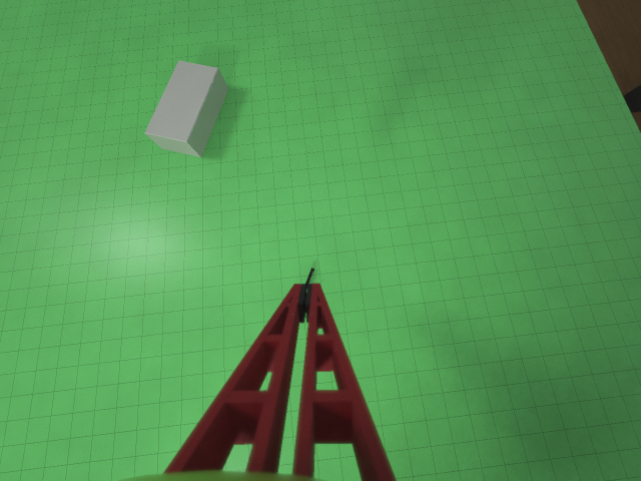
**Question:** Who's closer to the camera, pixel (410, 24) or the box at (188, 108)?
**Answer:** the box at (188, 108)

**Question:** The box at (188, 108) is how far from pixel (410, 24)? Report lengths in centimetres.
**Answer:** 27.6 centimetres

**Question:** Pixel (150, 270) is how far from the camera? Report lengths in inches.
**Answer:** 8.2 inches

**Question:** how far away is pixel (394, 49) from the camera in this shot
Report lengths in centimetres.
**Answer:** 26.0 centimetres

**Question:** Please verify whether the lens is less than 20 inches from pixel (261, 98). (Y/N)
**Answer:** Y

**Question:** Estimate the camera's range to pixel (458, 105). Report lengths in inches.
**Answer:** 9.5 inches

